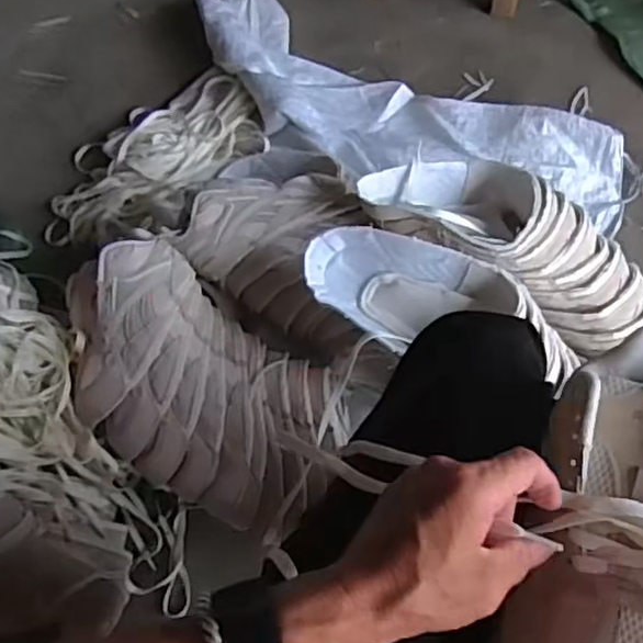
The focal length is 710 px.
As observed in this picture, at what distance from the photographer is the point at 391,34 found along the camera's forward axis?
1509mm

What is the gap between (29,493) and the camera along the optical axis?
0.81m

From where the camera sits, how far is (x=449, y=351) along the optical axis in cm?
53.6

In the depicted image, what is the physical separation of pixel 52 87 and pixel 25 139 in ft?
0.50

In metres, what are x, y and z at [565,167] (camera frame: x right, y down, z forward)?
(0.430, -0.267, 1.236)

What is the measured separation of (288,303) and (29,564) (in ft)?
1.51

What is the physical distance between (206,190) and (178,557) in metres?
0.52

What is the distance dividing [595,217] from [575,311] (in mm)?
353

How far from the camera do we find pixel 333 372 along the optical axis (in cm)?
94.9

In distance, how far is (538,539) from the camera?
34.0 centimetres

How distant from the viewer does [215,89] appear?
143.3 centimetres

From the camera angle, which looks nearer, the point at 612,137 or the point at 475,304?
the point at 475,304

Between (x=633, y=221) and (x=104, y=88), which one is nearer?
(x=633, y=221)

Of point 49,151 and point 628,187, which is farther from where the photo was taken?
point 49,151

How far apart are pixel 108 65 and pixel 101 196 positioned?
1.495ft

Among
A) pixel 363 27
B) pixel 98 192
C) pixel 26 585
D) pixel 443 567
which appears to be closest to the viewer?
pixel 443 567

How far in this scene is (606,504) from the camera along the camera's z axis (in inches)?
14.16

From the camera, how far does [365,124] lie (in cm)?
135.6

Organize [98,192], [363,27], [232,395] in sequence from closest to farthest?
[232,395]
[98,192]
[363,27]

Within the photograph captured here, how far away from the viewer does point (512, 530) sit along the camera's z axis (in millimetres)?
338

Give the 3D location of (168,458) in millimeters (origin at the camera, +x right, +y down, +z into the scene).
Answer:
(-192, 176, 907)

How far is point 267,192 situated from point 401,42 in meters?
0.64

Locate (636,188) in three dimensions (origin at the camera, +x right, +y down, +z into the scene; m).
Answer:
(0.568, -0.237, 1.252)
